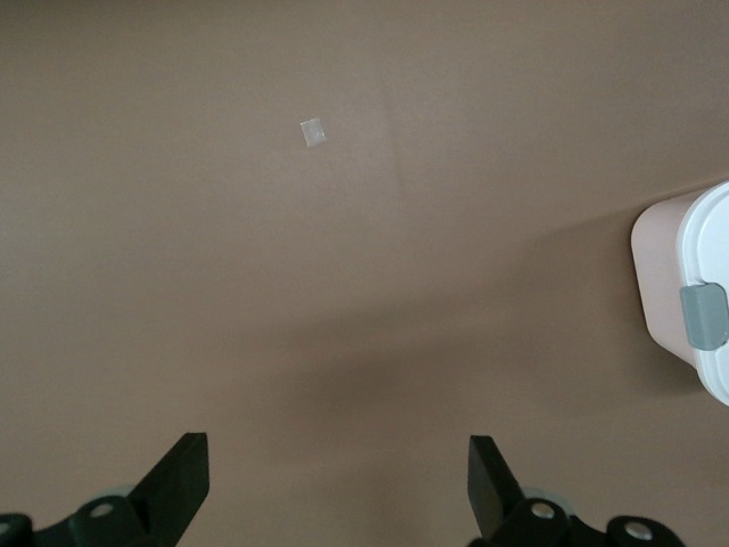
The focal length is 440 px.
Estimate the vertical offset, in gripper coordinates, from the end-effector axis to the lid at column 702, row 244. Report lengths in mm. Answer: 72 millimetres up
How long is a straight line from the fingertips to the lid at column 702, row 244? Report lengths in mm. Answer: Approximately 422 millimetres
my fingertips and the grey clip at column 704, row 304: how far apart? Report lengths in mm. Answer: Approximately 417 millimetres
